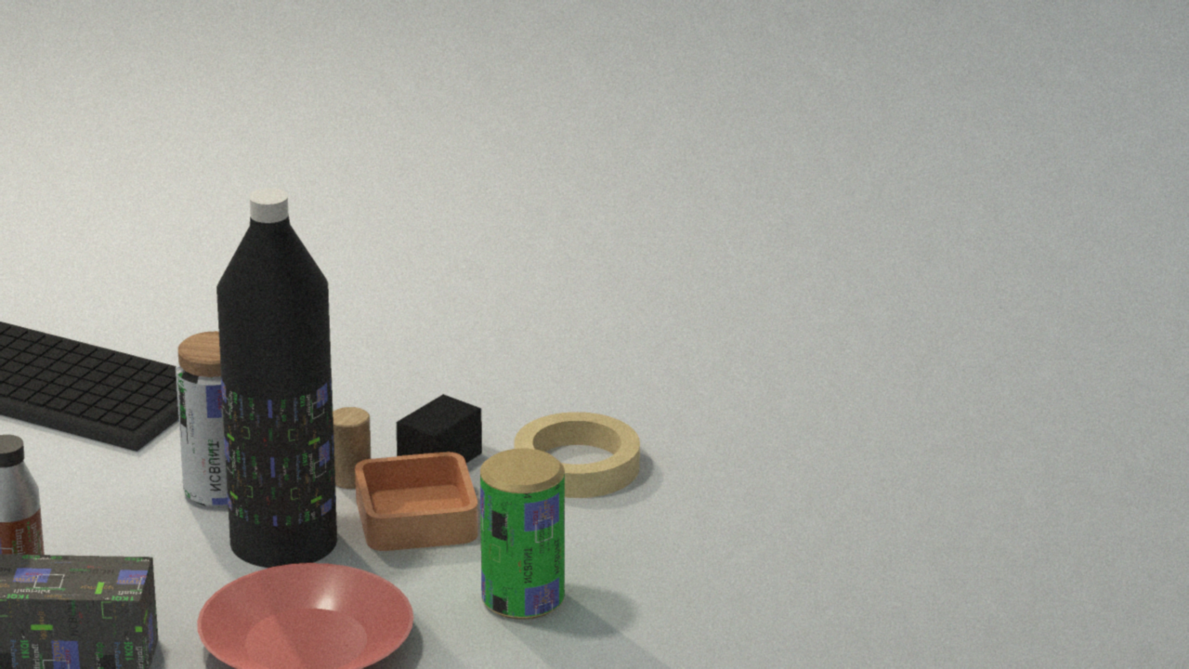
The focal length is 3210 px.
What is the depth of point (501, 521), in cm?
248.5
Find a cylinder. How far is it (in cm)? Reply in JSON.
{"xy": [350, 443], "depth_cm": 268.5}
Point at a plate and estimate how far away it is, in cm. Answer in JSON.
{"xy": [305, 619], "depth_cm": 251.7}
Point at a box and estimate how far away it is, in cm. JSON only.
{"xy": [441, 429], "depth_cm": 270.5}
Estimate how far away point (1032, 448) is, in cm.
277.6
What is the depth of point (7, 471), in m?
2.482
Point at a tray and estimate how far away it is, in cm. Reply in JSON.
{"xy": [416, 501], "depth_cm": 268.3}
